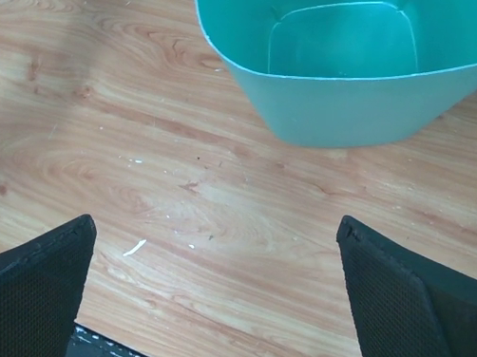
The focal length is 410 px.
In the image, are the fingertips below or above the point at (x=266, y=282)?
The fingertips appear above the point at (x=266, y=282) in the image.

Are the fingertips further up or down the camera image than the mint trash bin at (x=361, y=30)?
In the camera image, the fingertips appear further down.

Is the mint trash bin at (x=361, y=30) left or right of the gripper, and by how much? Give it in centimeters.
15.9 cm to the right, approximately.

